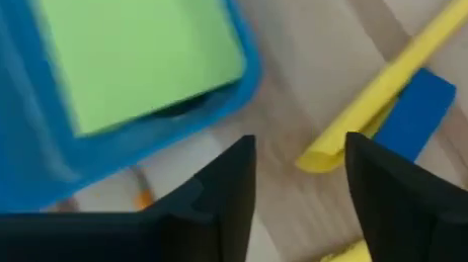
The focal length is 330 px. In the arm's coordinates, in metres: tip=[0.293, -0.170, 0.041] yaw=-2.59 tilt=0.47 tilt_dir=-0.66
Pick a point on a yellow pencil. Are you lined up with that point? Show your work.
Yellow pencil: at (418, 53)
Spot straight below the gripper: (309, 140)
Error right in the image ~ 0.049 m
Error up in the image ~ 0.038 m
Image right, in the arm's axes = (cos(yaw), sin(yaw)) = (cos(-2.59), sin(-2.59)) = (-0.852, -0.524)
Image up, in the arm's axes = (-sin(yaw), cos(yaw)) = (0.524, -0.852)
Move = error right * image right + error up * image up = 0.049 * (-0.852, -0.524) + 0.038 * (0.524, -0.852) = (-0.022, -0.058) m
New position = tip + move = (0.293, -0.170) + (-0.022, -0.058) = (0.271, -0.228) m
Distance to move = sqrt((-0.022)**2 + (-0.058)**2) = 0.062 m
Lined up (within 0.02 m)? 0.062 >= 0.02, so no
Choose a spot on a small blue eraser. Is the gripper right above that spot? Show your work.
Small blue eraser: at (418, 112)
Spot straight below the gripper: (309, 140)
Error right in the image ~ 0.049 m
Error up in the image ~ 0.012 m
Image right, in the arm's axes = (cos(yaw), sin(yaw)) = (cos(-2.59), sin(-2.59)) = (-0.852, -0.524)
Image up, in the arm's axes = (-sin(yaw), cos(yaw)) = (0.524, -0.852)
Move = error right * image right + error up * image up = 0.049 * (-0.852, -0.524) + 0.012 * (0.524, -0.852) = (-0.035, -0.036) m
New position = tip + move = (0.293, -0.170) + (-0.035, -0.036) = (0.258, -0.206) m
Distance to move = sqrt((-0.035)**2 + (-0.036)**2) = 0.050 m
Lined up (within 0.02 m)? 0.050 >= 0.02, so no
